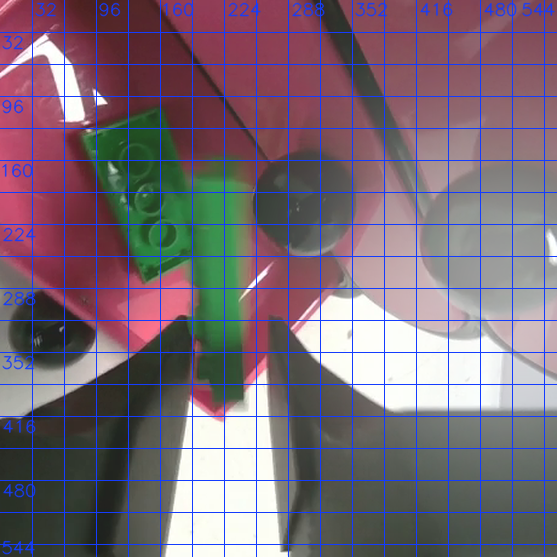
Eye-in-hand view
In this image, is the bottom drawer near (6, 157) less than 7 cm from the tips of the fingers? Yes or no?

No

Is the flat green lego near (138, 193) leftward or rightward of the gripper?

Left

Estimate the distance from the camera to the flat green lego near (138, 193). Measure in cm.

18.3 cm

